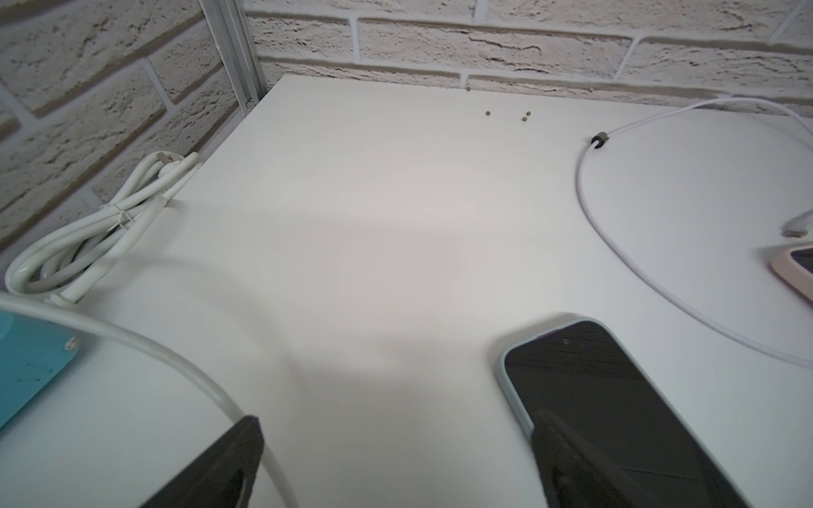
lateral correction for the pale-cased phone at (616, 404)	right
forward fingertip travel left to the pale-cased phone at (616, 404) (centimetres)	3.9
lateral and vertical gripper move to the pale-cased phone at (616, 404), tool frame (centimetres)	right 11.3, down 4.2
